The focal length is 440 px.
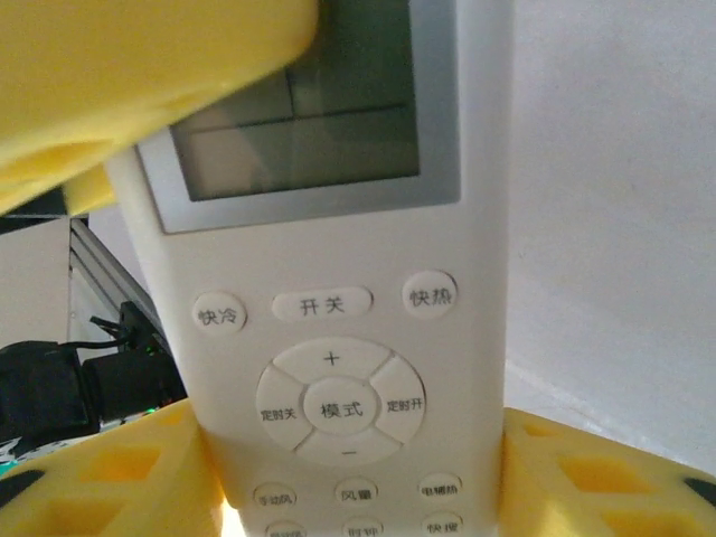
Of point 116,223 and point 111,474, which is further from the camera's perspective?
point 116,223

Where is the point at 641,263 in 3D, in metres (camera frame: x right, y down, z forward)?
(0.098, -0.002, 0.149)

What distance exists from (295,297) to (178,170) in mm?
22

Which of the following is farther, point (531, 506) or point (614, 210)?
point (614, 210)

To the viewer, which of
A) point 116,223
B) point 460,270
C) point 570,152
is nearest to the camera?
point 460,270

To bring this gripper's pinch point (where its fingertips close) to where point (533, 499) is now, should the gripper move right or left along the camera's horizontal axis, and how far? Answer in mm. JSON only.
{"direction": "right", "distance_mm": 24}

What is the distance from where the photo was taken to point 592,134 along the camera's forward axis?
0.156 m

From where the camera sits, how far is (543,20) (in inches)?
6.45

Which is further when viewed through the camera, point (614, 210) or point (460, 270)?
point (614, 210)

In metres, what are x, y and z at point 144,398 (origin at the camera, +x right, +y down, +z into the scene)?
(-0.193, 0.119, 0.398)

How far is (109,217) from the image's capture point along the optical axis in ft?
1.650

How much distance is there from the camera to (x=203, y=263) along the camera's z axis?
0.196ft

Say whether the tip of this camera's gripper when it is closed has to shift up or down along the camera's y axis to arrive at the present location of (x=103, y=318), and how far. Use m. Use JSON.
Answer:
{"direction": "down", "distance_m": 0.029}

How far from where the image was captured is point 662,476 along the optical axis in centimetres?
6.3

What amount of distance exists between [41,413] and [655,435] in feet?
1.276

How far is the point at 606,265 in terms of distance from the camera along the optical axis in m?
0.157

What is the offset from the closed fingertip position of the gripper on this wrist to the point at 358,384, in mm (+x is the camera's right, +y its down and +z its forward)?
(-1, -16, -27)

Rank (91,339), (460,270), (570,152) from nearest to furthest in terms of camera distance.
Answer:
1. (460,270)
2. (570,152)
3. (91,339)

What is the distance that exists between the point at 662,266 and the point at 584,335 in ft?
0.118

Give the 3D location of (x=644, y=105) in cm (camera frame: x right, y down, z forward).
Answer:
(9.6, -5.4, 14.5)

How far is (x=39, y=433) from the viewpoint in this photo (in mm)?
325

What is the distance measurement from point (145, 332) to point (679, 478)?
455 millimetres

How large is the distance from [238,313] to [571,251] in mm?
142

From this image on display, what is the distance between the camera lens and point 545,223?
17.0 centimetres

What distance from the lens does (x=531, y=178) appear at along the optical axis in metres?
0.172

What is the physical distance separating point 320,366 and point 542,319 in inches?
5.33

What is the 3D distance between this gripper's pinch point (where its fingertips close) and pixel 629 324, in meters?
0.113
